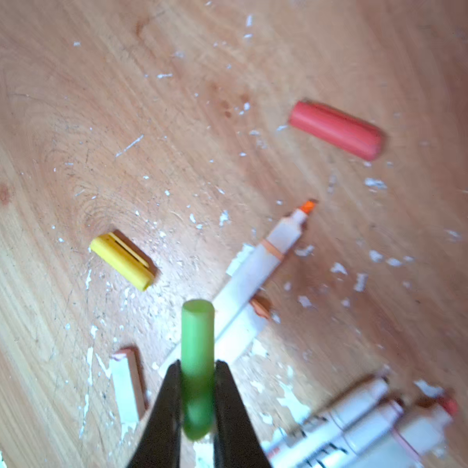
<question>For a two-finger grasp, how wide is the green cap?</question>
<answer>1.1cm.</answer>
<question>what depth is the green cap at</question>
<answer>8.3cm.</answer>
